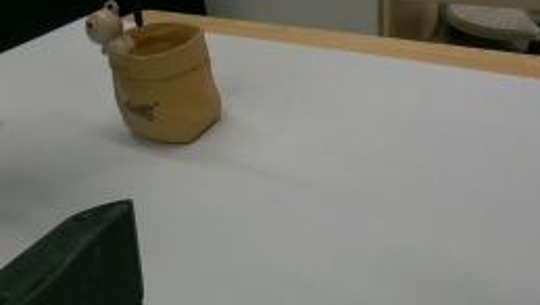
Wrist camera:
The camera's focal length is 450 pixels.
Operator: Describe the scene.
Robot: A tan, sack-shaped container with a small animal figure on its rim stands on a white tabletop with a light wooden edge. A dark, angular gripper part shows at the lower left. Most of the table is empty.
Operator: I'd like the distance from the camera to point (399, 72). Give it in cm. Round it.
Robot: About 43 centimeters.
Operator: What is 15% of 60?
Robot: 9
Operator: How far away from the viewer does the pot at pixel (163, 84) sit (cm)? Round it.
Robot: About 35 centimeters.
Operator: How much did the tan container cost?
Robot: I can't tell its price from a photo.
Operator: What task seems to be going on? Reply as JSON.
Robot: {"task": "unclear, possibly approaching something on the table"}
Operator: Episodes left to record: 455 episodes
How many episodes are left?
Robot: 455 episodes
